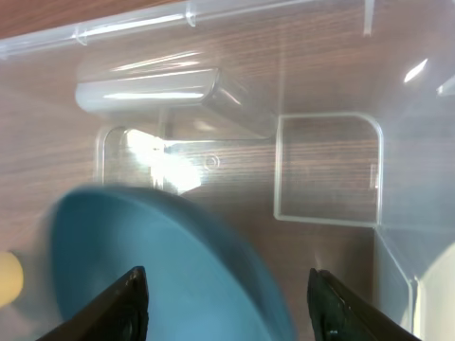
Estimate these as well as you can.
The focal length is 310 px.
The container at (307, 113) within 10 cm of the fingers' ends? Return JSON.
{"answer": false}
